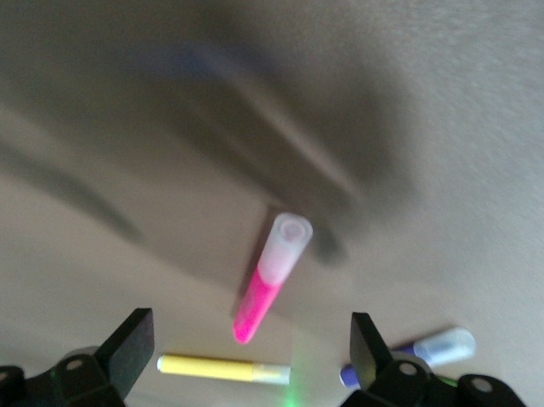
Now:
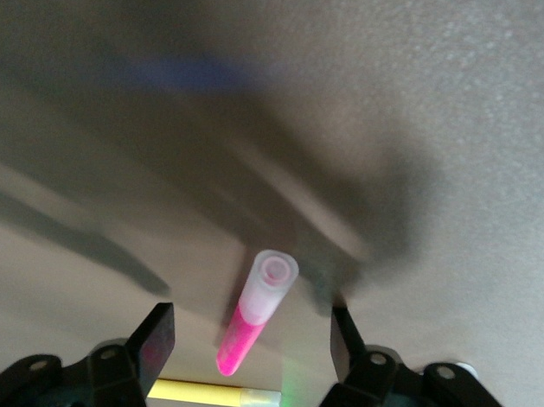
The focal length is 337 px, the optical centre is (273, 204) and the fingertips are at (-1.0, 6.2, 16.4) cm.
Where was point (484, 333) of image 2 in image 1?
[480, 296]
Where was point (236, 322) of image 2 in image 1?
[254, 284]
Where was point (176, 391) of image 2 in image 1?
[190, 366]
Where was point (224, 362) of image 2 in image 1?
[240, 328]
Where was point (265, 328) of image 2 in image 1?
[279, 295]
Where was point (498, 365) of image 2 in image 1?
[494, 330]
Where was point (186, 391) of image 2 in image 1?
[200, 365]
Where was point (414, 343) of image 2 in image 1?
[416, 309]
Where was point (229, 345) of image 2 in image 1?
[246, 308]
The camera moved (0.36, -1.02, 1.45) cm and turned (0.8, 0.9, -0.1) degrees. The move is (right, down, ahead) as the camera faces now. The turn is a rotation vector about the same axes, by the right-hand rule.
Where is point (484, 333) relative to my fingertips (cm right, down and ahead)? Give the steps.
In image 1: (480, 296)
Lens distortion: small
With the camera's turn undone = (480, 296) rotated by (-0.8, -0.9, 0.1) degrees = (473, 301)
Disparity in y = 301 - 333 = -32 px
Pixels from centre = 301 - 204 = 97 px
Depth = (focal length × move down - pixels from centre × move ahead) / disparity = (337 × (-1.02) - 97 × 1.45) / (-32) = (-343.74 - 140.65) / (-32) = -484.39 / (-32) = 15.1 cm
Right of the camera ≈ 9.6 cm
Down from the camera ≈ 5.9 cm
From the fingertips = (right, down, depth) - fingertips = (9.6, 5.9, 15.1) - (-1.0, 6.2, 16.4) = (10.6, -0.3, -1.3) cm
Between the fingers? no
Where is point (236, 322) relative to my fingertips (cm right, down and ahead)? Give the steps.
In image 1: (254, 284)
Lens distortion: small
With the camera's turn undone = (254, 284) rotated by (-0.8, -0.9, 0.1) degrees = (248, 289)
Disparity in y = 289 - 322 = -33 px
Pixels from centre = 289 - 204 = 85 px
Depth = (focal length × move down - pixels from centre × move ahead) / disparity = (337 × (-1.02) - 85 × 1.45) / (-33) = (-343.74 - 123.25) / (-33) = -466.99 / (-33) = 14.2 cm
Right of the camera = (x - centre x) × depth / focal length = (236 - 273) × 14.2 / 337 = -1.6 cm
Down from the camera = (y - centre y) × depth / focal length = (322 - 204) × 14.2 / 337 = 5.0 cm
From the fingertips = (right, down, depth) - fingertips = (-1.6, 5.0, 14.2) - (-1.0, 6.2, 16.4) = (-0.6, -1.2, -2.2) cm
Between the fingers? maybe
